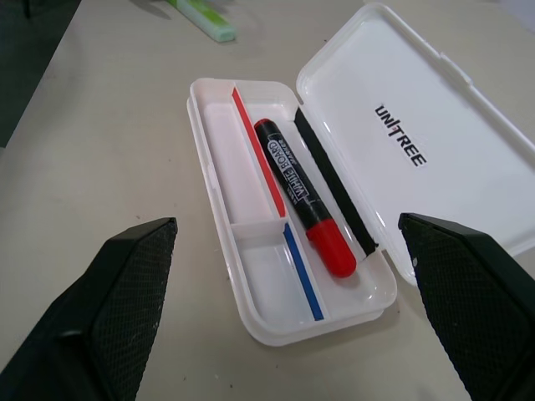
The red marker located at (323, 234): which way does the green marker located at (205, 17) have to move to get there, right or left?
=> right
From this view, does the red marker located at (323, 234) appear wider than 3 cm? Return a boolean.
=> false
To get the red marker located at (323, 234) over to the green marker located at (205, 17), would it have to move closer to the camera or farther from the camera?
=> farther
